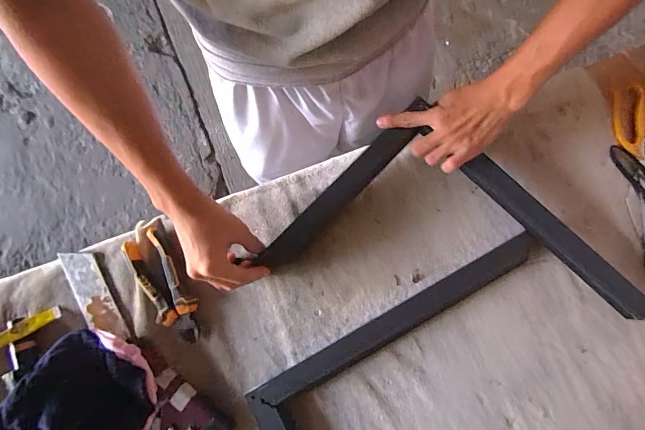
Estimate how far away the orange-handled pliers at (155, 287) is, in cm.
45.4
